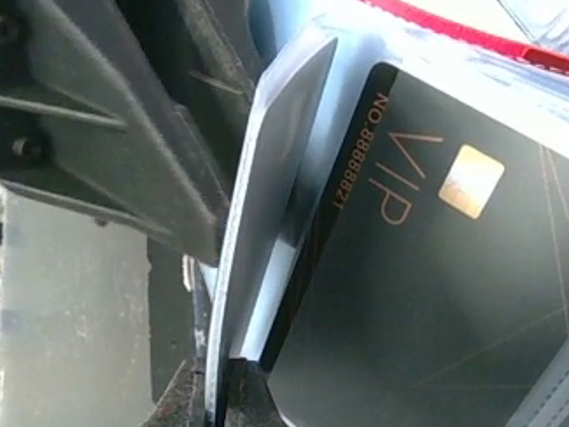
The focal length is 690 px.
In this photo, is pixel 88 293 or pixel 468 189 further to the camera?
pixel 88 293

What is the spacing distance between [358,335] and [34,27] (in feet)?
0.33

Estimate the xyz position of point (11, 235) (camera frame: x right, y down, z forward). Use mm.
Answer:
(-331, 26, 818)

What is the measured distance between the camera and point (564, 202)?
11.7 centimetres

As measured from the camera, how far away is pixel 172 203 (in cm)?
14.4

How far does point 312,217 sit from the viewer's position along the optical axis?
144 millimetres

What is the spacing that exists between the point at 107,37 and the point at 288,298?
0.220 ft

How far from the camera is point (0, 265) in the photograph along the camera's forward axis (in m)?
0.83

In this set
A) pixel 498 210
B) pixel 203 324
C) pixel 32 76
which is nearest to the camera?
pixel 498 210

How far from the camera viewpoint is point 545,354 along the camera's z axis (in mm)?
128

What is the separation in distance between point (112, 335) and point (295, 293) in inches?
15.65

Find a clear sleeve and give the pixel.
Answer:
[275, 160]

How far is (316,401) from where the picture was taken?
0.15 m

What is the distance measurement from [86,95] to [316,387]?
84mm

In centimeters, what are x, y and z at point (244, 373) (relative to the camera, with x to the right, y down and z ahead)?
(-0.8, 3.1, 13.2)

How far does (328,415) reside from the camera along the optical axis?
15.4 cm

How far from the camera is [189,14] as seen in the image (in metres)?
0.16

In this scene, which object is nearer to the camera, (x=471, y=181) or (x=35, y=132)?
(x=471, y=181)
